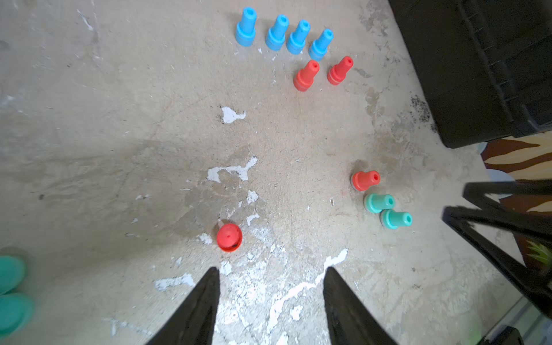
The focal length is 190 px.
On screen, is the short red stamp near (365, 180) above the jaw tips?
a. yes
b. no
a.
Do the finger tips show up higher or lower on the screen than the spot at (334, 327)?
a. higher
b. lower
a.
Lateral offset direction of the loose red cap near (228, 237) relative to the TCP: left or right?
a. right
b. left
b.
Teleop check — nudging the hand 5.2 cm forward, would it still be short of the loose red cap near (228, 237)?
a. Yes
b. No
a.
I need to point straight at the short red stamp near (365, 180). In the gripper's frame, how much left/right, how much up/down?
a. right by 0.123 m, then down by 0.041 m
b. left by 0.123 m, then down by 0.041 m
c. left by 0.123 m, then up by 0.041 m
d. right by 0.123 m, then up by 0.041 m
a.
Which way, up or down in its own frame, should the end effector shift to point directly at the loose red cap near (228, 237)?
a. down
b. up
a.
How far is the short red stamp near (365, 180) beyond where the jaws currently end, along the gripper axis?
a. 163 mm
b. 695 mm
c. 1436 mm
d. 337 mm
a.
